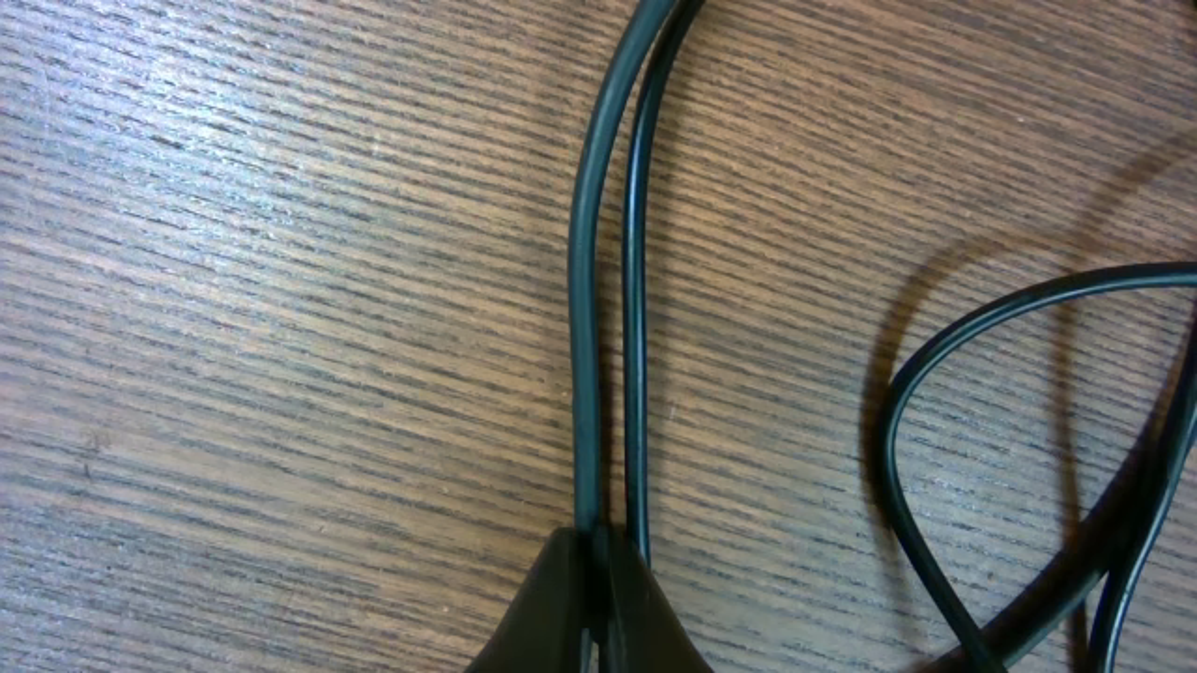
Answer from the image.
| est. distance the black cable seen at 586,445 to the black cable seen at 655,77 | 2.3 in |
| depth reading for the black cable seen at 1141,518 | 4.1 in |
